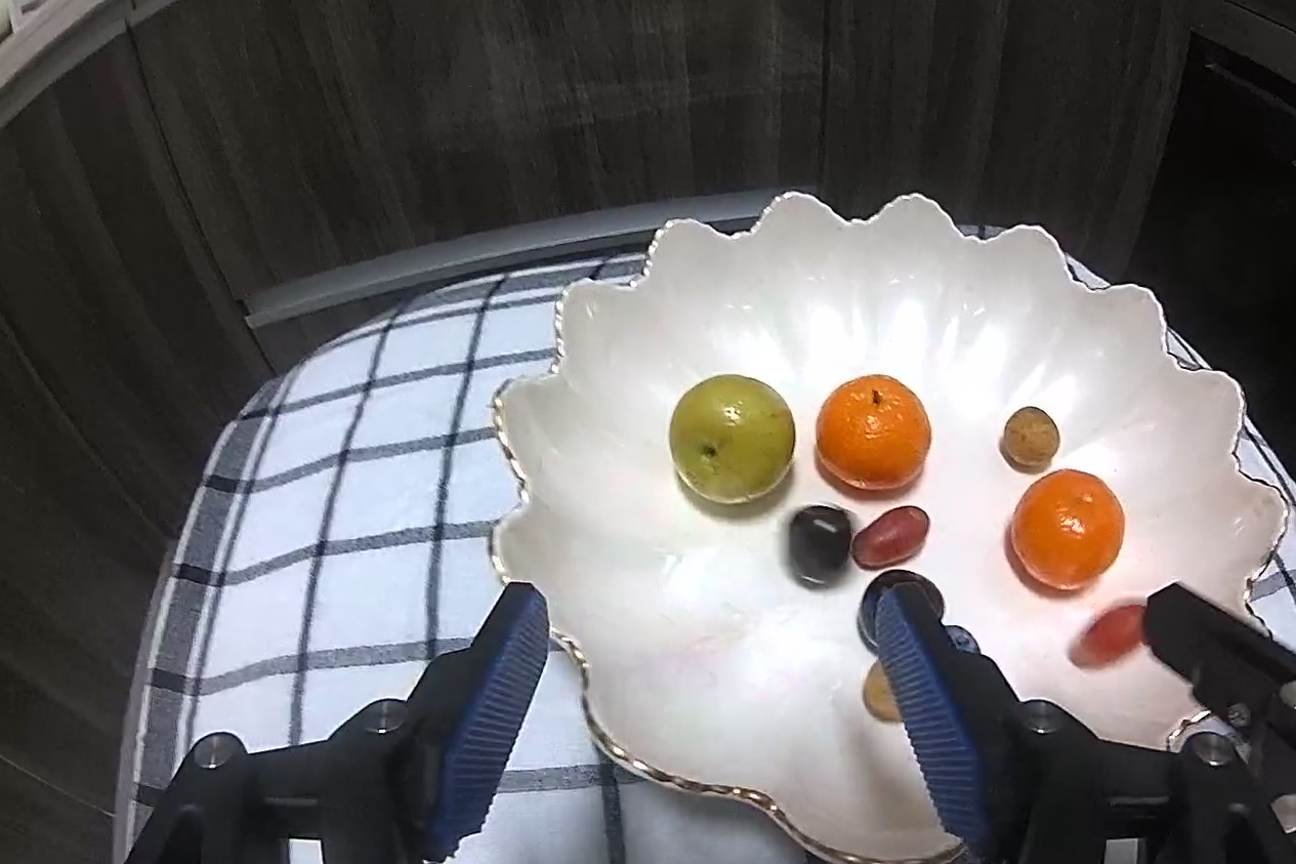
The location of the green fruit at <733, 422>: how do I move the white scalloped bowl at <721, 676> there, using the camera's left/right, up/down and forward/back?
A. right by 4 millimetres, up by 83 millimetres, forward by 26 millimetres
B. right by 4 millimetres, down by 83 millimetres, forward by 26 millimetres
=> A
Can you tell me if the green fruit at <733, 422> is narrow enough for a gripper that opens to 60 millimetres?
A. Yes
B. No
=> A
